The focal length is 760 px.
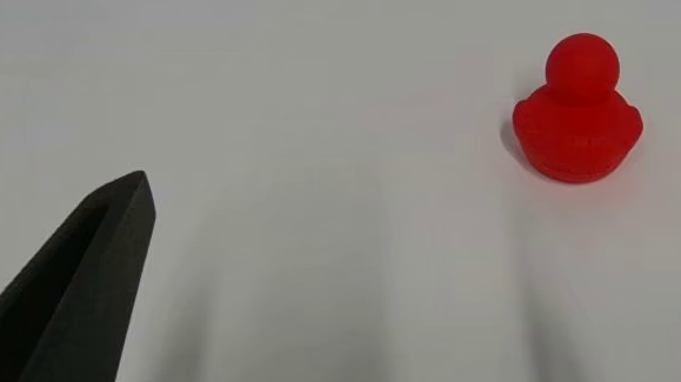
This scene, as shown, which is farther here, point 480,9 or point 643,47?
point 480,9

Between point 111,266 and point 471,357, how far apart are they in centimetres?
13.6

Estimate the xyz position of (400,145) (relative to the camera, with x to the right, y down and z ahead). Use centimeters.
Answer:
(2.4, -1.8, 29.7)

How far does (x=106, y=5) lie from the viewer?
0.416m

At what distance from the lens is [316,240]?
10.20 inches

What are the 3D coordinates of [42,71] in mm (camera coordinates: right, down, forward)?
(-138, -55, 366)

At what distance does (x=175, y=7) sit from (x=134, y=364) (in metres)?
0.235

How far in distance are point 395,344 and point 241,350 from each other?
4.6cm

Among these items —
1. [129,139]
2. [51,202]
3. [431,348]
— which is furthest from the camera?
[129,139]

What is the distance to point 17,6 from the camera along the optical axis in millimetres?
424

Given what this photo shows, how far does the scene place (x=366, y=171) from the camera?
28.7 cm

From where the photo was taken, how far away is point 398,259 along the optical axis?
0.818 ft

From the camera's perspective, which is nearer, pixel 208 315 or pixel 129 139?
pixel 208 315

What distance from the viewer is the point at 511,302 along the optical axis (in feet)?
0.754

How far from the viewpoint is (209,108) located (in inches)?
12.94

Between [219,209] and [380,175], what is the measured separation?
0.060 metres

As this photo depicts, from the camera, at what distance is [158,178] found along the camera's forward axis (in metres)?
0.294

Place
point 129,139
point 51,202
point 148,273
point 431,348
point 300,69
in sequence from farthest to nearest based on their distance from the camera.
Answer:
point 300,69, point 129,139, point 51,202, point 148,273, point 431,348

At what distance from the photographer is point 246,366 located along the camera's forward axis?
22.1 cm

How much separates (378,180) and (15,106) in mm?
171

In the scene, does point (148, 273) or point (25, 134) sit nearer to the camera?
point (148, 273)

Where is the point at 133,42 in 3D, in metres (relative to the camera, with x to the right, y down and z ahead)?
(-0.100, -0.072, 0.380)

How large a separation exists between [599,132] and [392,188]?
0.075 meters
